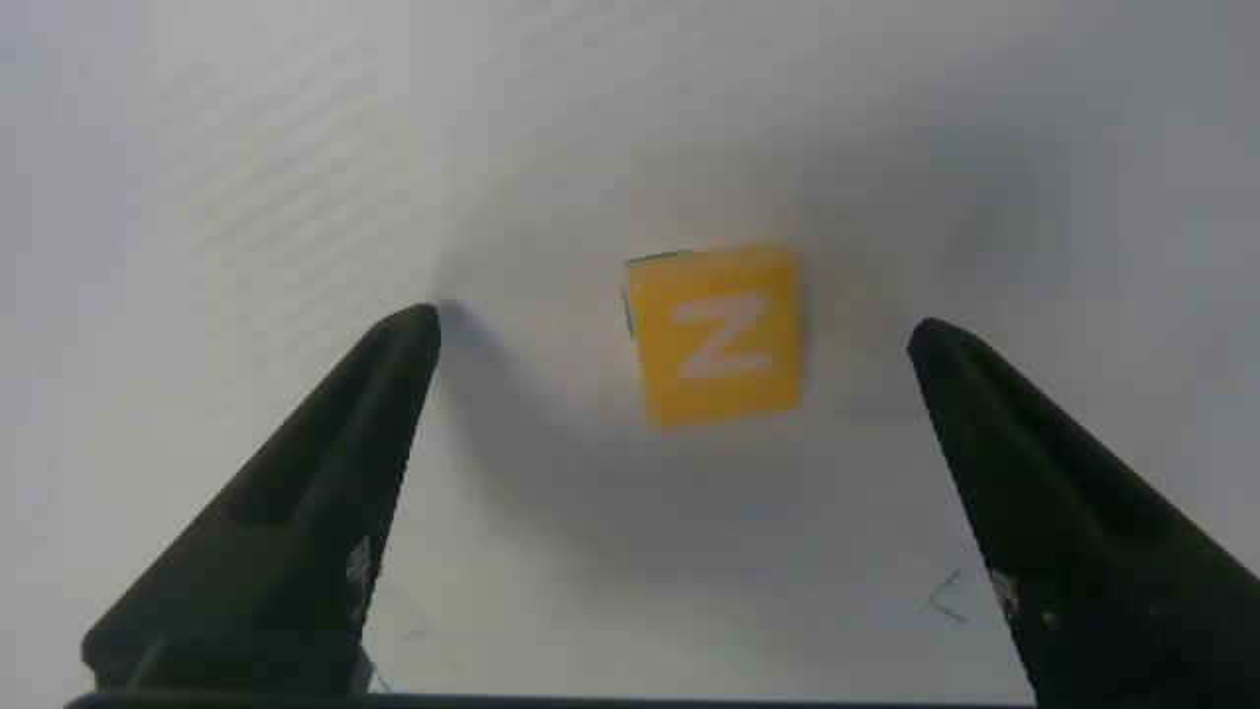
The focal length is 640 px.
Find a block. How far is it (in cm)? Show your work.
Pixel: (711, 298)
Edge pixels: (708, 253), (724, 416)
Size in pixels = √((724 − 708)² + (416 − 253)²) = 164 px
Real size ≈ 3.1 cm
Distance = focal length × real size / size in pixels = 640 × 3.1 / 164 = 12.1 cm
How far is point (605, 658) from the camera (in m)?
0.167
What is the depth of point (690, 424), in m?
0.141
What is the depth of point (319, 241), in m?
0.123
